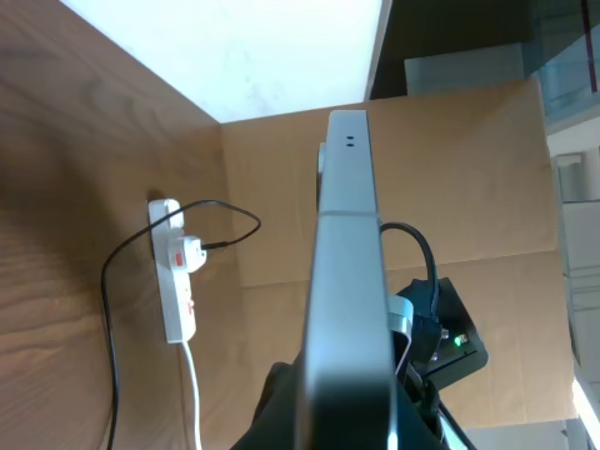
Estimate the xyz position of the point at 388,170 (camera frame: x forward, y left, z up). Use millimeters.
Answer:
(955, -211, 130)

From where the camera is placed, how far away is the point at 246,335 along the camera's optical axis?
3.373ft

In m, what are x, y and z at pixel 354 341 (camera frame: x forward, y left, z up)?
(0.060, -0.008, -0.018)

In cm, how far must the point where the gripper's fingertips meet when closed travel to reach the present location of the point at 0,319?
33.4

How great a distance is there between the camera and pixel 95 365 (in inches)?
17.07

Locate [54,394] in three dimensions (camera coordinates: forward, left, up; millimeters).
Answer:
(373, 214, -148)

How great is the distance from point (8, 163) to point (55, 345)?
163mm

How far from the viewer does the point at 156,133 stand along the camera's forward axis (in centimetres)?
65.7

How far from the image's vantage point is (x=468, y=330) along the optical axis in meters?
0.274

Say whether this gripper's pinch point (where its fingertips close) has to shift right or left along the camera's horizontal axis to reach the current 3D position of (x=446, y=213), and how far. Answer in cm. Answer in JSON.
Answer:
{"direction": "right", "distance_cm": 34.3}

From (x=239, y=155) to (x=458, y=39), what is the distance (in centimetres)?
61.8

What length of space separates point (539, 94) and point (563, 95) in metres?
2.521

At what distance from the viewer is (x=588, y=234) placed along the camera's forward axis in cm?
289.3

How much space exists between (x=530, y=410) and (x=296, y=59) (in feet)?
3.115

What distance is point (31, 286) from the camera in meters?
0.364

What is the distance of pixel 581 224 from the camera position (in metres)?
2.906

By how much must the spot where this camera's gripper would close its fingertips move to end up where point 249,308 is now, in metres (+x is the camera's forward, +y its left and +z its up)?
(0.940, 0.132, -0.175)

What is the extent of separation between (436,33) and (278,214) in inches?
22.90

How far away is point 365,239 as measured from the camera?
79 mm

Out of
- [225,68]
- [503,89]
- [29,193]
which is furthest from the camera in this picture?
[503,89]

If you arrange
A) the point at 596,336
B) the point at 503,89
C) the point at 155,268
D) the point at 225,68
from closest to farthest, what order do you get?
the point at 155,268, the point at 225,68, the point at 503,89, the point at 596,336

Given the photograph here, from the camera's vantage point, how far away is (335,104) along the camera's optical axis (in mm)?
976

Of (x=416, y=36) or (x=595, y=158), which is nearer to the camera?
(x=416, y=36)

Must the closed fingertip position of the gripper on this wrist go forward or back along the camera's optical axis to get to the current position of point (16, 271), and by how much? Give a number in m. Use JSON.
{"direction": "forward", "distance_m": 0.256}

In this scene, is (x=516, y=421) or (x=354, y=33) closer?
(x=354, y=33)

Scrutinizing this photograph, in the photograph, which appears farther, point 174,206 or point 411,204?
point 411,204

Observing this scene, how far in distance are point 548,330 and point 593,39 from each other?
2.961 metres
